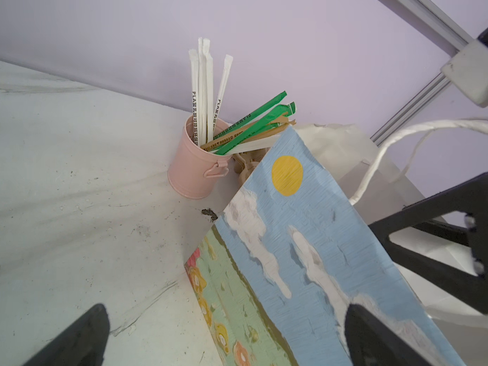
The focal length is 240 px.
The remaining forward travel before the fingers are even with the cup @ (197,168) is 293 mm.
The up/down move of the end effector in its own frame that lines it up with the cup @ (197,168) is 63 mm down.
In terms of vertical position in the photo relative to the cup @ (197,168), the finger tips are further down.
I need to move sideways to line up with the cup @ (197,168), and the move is 48 mm to the left.
